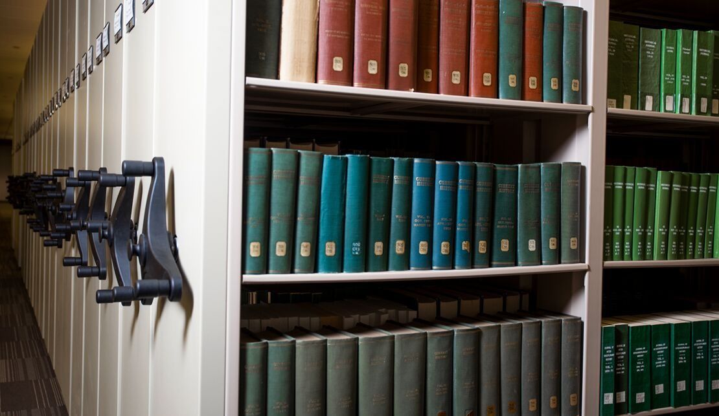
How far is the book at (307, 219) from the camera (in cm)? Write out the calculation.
Edge pixels: (310, 150), (304, 273)
Actual span ≈ 25.4 cm
Apparent span = √((310 − 304)² + (273 − 150)²) = 123 px
Focal length ≈ 640 px
Distance from the camera = focal length × actual span ÷ apparent span = 640 × 25.4 ÷ 123 = 132.2 cm
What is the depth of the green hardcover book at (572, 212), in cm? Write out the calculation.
Edge pixels: (571, 162), (569, 263)
Actual span ≈ 25.6 cm
Apparent span = √((571 − 569)² + (263 − 162)²) = 101 px
Distance from the camera = focal length × actual span ÷ apparent span = 640 × 25.6 ÷ 101 = 162.2 cm
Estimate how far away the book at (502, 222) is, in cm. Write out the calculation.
Edge pixels: (507, 165), (503, 266)
Actual span ≈ 24.6 cm
Apparent span = √((507 − 503)² + (266 − 165)²) = 101 px
Distance from the camera = focal length × actual span ÷ apparent span = 640 × 24.6 ÷ 101 = 155.9 cm
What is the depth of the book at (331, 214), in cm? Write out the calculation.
Edge pixels: (334, 155), (329, 272)
Actual span ≈ 24.9 cm
Apparent span = √((334 − 329)² + (272 − 155)²) = 117 px
Distance from the camera = focal length × actual span ÷ apparent span = 640 × 24.9 ÷ 117 = 136.2 cm
